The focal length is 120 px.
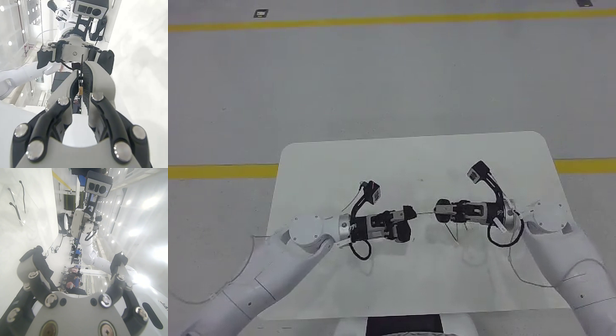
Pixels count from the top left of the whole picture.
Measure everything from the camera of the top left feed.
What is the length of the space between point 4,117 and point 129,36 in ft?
1.695

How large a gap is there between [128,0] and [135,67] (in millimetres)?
295

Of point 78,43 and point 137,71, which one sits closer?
point 78,43

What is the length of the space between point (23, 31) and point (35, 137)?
738.2cm

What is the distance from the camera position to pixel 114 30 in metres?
0.556

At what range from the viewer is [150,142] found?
307 millimetres

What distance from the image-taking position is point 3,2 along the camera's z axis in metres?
4.452

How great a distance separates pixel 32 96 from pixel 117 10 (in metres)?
5.614

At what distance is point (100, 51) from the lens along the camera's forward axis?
222mm

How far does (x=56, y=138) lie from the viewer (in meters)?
0.082

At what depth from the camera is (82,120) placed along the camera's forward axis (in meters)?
0.454

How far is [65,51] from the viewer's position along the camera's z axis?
236 millimetres

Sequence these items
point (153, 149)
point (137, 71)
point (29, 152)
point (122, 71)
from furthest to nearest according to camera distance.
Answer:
point (122, 71)
point (137, 71)
point (153, 149)
point (29, 152)

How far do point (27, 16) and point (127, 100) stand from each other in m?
7.282

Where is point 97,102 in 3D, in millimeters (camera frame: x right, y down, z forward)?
(9, 13, 87)

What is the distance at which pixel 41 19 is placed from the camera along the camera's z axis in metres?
5.848

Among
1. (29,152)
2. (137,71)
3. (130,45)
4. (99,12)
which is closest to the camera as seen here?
(29,152)

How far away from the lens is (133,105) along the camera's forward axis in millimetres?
375

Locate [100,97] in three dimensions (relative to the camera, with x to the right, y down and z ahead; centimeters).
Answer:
(1.2, 0.9, 8.8)

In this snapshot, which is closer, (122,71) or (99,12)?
(99,12)

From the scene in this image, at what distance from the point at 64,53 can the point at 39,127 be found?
0.622 ft

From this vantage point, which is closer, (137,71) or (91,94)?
(91,94)

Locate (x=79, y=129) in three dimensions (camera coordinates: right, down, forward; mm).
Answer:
(-17, 155, 426)
